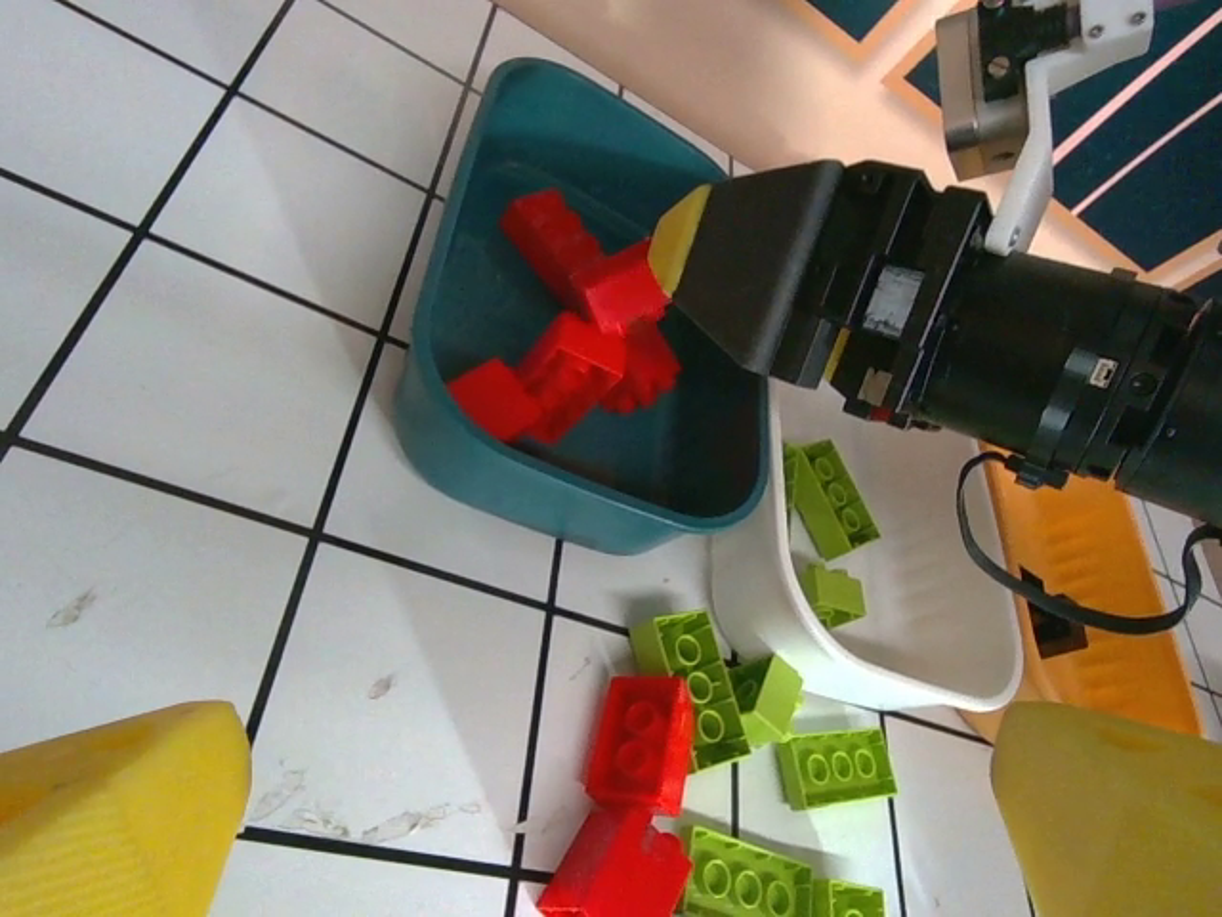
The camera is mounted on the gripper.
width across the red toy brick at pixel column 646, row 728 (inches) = 1.5
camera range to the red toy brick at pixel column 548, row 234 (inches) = 15.4
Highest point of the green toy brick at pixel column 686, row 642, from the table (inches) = 0.9
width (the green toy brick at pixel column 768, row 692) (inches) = 1.1
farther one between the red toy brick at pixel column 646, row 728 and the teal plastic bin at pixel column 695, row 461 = teal plastic bin
